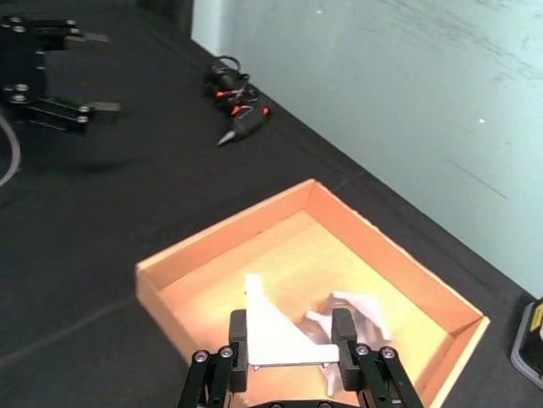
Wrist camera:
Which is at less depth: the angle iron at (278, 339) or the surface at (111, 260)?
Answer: The angle iron at (278, 339) is nearer the lens.
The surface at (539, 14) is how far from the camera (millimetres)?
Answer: I'd estimate 534 millimetres.
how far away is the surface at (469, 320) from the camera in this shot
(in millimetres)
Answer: Maybe 322 millimetres.
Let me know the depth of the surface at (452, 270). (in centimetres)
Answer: I'd say 40.4 centimetres.
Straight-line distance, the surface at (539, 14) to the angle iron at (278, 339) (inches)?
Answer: Close to 24.8 inches.
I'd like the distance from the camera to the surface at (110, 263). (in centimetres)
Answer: It's about 30.2 centimetres away.
